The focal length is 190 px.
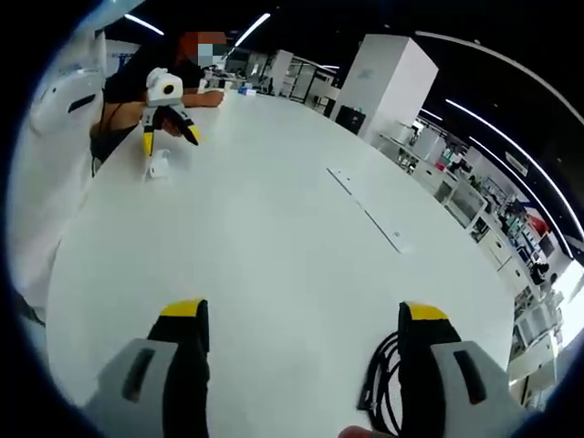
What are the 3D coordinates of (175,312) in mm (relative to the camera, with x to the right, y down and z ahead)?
(-67, 48, 77)

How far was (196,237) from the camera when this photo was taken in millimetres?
213

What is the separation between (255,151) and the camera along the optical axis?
0.457 meters

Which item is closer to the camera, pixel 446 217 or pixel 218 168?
pixel 218 168

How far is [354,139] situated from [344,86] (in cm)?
272.5

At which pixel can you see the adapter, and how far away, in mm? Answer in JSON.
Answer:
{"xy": [160, 165], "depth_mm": 252}

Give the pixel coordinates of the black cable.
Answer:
(381, 387)

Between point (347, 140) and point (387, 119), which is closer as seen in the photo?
point (347, 140)

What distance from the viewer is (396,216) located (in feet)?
1.434

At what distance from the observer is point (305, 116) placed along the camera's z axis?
115.2 cm

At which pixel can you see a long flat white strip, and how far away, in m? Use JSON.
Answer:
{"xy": [365, 209], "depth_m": 0.405}

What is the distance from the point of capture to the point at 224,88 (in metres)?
1.366

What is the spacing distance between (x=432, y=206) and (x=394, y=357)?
0.658 meters

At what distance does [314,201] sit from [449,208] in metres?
2.042

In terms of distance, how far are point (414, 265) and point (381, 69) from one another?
323.3cm

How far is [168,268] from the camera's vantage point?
0.168 metres

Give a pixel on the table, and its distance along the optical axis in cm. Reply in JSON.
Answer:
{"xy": [274, 228], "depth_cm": 27.2}

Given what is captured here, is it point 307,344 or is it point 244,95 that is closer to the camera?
point 307,344

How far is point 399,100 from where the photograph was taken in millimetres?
2371

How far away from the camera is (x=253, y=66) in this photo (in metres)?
4.659

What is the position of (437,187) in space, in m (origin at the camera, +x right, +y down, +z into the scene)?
(1.547, -0.397, 1.811)
